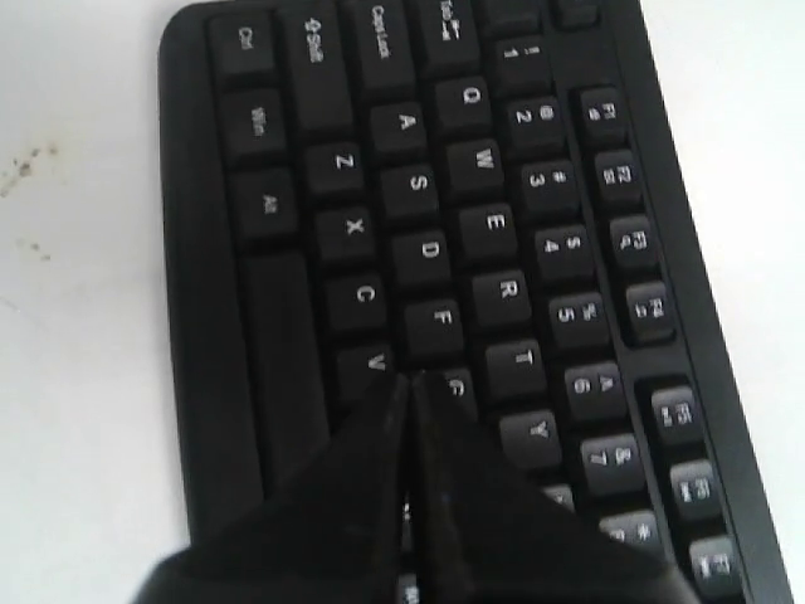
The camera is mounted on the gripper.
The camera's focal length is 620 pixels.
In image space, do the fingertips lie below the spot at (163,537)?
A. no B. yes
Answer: A
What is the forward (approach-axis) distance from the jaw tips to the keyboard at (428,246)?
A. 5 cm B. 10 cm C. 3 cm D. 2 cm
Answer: A
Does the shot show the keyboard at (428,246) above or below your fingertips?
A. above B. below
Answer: A
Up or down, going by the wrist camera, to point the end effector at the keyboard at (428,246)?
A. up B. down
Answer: A
